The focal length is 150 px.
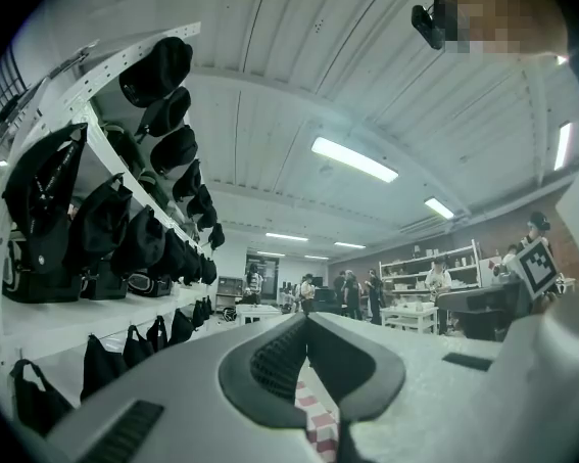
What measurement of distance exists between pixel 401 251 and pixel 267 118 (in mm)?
4811

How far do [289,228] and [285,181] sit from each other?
215.5 centimetres

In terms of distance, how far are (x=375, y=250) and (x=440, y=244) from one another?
78.03 inches

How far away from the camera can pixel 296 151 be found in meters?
1.98

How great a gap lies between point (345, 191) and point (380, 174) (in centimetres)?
105.7

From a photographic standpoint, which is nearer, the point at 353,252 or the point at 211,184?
the point at 211,184

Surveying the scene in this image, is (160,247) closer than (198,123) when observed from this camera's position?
Yes

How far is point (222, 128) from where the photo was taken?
1644 millimetres

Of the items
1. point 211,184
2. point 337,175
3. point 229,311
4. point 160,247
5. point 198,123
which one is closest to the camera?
point 160,247

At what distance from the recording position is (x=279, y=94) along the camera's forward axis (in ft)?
3.60

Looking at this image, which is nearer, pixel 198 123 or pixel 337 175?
pixel 198 123

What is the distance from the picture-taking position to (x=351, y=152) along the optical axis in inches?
57.21

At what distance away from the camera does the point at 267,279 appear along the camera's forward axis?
187.74 inches

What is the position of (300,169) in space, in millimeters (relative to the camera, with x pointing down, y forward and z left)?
(-969, 2301, -165)

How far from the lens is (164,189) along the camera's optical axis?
798 mm

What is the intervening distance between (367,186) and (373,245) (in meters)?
2.86

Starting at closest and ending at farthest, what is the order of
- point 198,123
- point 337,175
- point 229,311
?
point 198,123
point 337,175
point 229,311

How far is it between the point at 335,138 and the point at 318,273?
13.351 ft

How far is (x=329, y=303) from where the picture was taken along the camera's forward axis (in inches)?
76.17

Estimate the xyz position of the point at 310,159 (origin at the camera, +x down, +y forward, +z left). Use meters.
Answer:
(-1.029, 2.091, -0.296)

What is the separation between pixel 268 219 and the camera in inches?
162.69

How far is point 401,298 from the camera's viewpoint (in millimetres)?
3525

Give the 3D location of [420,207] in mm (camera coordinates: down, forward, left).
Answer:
(-576, 2850, -3000)
